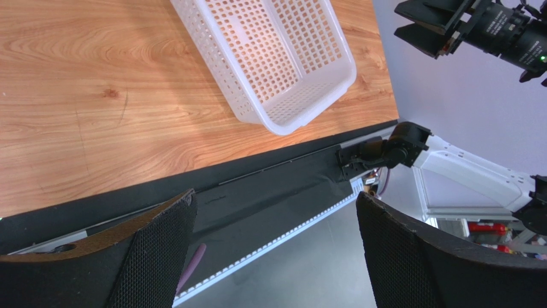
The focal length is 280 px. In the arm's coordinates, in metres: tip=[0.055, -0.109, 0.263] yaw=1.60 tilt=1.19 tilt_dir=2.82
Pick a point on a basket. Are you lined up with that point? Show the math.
Basket: pixel (270, 42)
Going straight down, the gripper lands at: (143, 199)
Error right in the image ~ 0.195 m
Error up in the image ~ 0.297 m
Image right, in the arm's axes = (cos(yaw), sin(yaw)) = (cos(1.60), sin(1.60)) = (-0.029, 1.000)
Image up, in the arm's axes = (-sin(yaw), cos(yaw)) = (-1.000, -0.029)
Move = error right * image right + error up * image up = 0.195 * (-0.029, 1.000) + 0.297 * (-1.000, -0.029) = (-0.303, 0.186) m
Goal = tip + move = (0.055, -0.109) + (-0.303, 0.186) = (-0.248, 0.077) m
Distance to move = sqrt((-0.303)**2 + 0.186**2) = 0.356 m
Lined up (within 0.02 m)? 0.356 >= 0.02, so no
